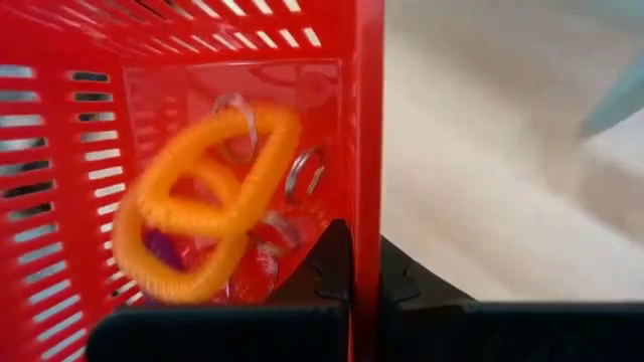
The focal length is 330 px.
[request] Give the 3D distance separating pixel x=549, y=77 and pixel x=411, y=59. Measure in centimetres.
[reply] 12.4 centimetres
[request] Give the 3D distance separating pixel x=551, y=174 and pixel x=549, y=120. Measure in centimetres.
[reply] 4.8 centimetres
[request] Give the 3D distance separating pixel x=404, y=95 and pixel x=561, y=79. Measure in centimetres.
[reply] 13.6 centimetres
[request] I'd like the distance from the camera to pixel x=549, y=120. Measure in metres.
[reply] 0.285 metres
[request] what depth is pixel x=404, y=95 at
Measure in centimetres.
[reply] 33.1 centimetres
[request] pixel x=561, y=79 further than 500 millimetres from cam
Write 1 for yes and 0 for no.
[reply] 0
